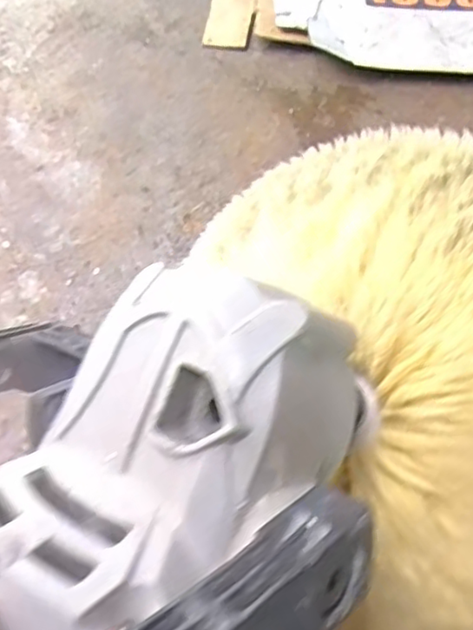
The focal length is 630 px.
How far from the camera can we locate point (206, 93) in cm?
101.9

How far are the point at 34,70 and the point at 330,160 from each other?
944 millimetres

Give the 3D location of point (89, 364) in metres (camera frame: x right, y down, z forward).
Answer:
(-0.042, 0.014, 0.187)

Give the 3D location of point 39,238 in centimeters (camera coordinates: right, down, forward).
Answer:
(-28.3, -11.1, 91.2)

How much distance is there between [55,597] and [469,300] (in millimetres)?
153

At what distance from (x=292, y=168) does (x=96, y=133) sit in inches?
31.09

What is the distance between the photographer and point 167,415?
0.167 m

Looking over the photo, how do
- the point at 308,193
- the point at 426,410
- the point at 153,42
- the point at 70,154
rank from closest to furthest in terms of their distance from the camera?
the point at 426,410
the point at 308,193
the point at 70,154
the point at 153,42

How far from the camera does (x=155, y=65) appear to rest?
107.0 centimetres

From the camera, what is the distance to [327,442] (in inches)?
6.95

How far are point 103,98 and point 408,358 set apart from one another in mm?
944

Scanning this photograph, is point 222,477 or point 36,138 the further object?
point 36,138

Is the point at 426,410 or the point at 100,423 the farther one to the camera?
the point at 426,410

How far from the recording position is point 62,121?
3.300 feet

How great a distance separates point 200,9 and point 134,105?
0.249 meters

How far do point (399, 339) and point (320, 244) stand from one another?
55 mm

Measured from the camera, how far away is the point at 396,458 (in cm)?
22.1

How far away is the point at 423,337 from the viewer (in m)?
0.221

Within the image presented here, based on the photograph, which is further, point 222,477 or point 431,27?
point 431,27

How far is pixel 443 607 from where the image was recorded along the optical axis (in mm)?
207

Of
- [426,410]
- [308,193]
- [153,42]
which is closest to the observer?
[426,410]

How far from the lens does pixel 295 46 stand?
1029mm

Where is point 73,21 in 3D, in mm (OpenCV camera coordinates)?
(-300, -539, 1125)
